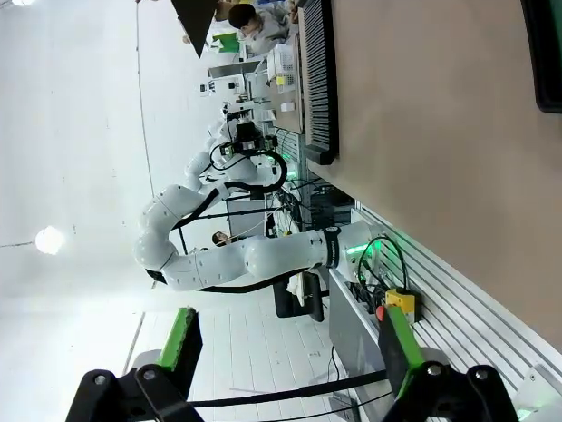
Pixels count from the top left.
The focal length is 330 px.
What's the range from the camera to the spot at pixel (315, 152)? Report lengths in meters.
Answer: About 0.83m.
What's the range from the camera to the spot at pixel (227, 417)? Report lengths in meters.
Answer: About 2.50m.
What's the range from the camera to the spot at pixel (295, 339)? Report lengths in meters.
Answer: About 3.47m.
What's the range from the camera to the spot at pixel (296, 141)? Report lengths in meters.
Answer: About 2.04m.
What's the range from the camera to the spot at pixel (194, 75)? Report lengths in meters.
Answer: About 4.59m.
What's the range from the camera to the spot at pixel (73, 304)? Report lengths in meters.
Answer: About 4.04m.
camera to the spot at pixel (167, 313) distance pls
Report lengths in meters.
Answer: About 3.95m.
If I drew a straight line from the spot at pixel (167, 313) to the spot at pixel (73, 304), how long would it be? Report lengths in meters.
Answer: About 1.61m.
